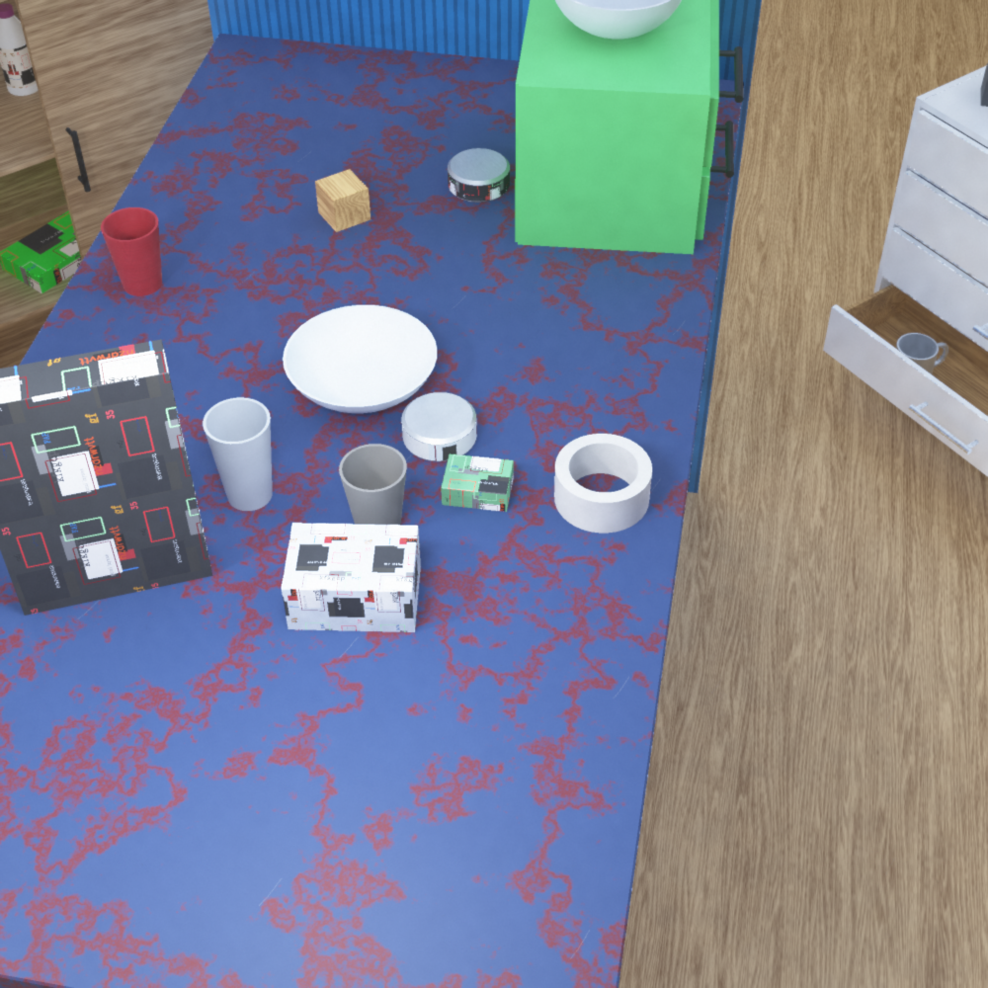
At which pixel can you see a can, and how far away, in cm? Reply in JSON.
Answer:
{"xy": [439, 426], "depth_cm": 171.2}

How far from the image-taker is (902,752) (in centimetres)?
250.3

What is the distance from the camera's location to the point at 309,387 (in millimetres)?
1788

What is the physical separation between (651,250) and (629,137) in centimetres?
17.3

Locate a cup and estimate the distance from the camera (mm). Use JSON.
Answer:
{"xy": [134, 249], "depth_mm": 1868}

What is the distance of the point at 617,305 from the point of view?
1.911m

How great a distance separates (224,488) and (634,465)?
449 millimetres

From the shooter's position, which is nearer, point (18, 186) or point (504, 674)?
point (504, 674)

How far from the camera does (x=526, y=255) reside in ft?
6.506

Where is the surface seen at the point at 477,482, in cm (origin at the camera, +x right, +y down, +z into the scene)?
(-1.8, -1.2, 166.1)

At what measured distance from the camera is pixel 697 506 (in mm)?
2888

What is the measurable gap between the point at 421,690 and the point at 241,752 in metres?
0.185

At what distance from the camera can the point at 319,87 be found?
7.436ft

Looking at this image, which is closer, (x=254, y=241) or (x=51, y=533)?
(x=51, y=533)

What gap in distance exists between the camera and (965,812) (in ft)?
7.953

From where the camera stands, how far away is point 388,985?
1292 mm

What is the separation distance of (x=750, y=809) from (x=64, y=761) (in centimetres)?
130.2

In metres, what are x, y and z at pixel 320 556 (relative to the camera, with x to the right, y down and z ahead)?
(-0.176, 0.064, 1.539)

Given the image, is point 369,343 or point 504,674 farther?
point 369,343
